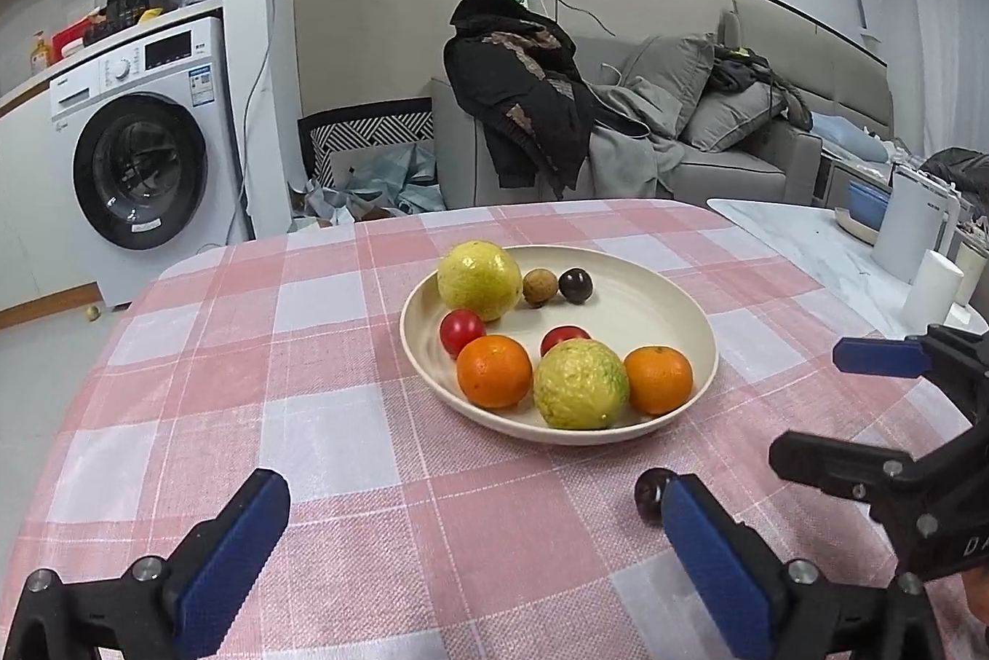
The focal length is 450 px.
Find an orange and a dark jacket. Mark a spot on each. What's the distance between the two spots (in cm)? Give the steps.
Orange: pixel (493, 365), depth: about 22.3 cm
Dark jacket: pixel (509, 59), depth: about 93.1 cm
Gap in the image plane: about 71.0 cm
Depth gap = 93.1 - 22.3 = 70.8 cm
Distance = sqrt(gap in the image plane^2 + depth gap^2) = sqrt(71.0^2 + 70.8^2) = 100.3 cm
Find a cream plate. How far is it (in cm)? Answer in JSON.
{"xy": [634, 309], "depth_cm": 31.4}
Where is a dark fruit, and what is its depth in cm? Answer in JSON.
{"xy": [650, 486], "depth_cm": 17.7}
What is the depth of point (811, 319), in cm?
31.7
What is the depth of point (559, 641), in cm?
14.1
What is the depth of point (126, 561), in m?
0.149
